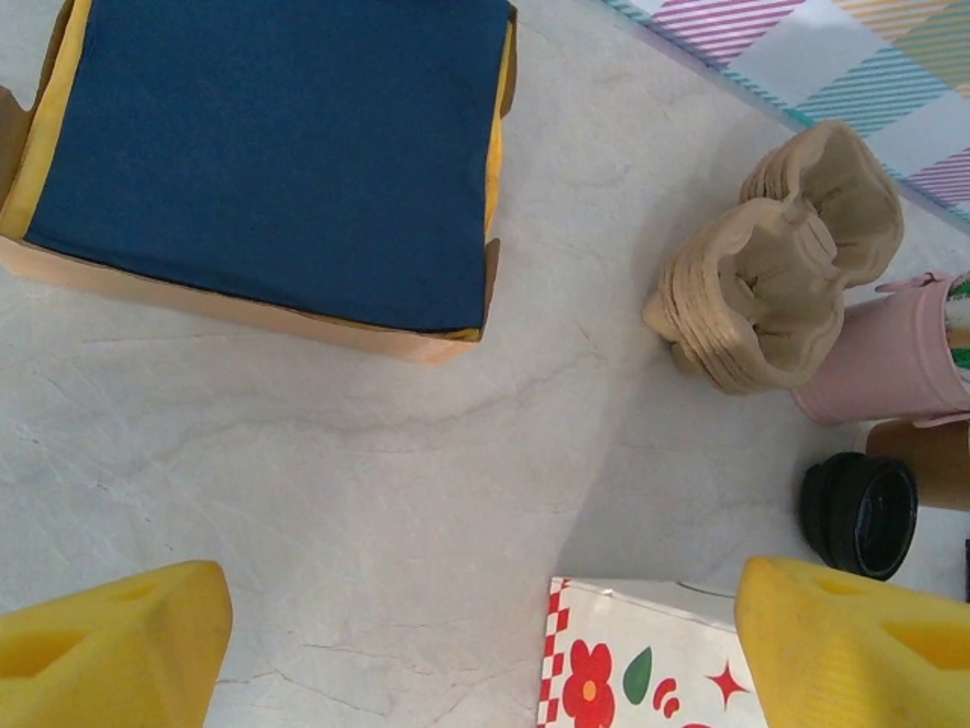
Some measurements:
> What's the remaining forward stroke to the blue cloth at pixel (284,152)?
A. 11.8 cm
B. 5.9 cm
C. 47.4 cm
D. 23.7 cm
D. 23.7 cm
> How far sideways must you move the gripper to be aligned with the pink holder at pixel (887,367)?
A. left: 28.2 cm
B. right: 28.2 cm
B. right: 28.2 cm
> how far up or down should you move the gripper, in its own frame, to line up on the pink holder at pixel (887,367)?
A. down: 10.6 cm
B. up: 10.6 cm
A. down: 10.6 cm
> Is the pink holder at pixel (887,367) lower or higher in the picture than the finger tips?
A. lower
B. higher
B. higher
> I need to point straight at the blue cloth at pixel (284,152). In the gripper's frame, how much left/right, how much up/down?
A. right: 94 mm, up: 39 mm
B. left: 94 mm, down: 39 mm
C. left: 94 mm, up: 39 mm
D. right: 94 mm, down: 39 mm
C. left: 94 mm, up: 39 mm
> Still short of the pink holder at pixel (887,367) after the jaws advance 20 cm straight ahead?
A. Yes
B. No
A. Yes
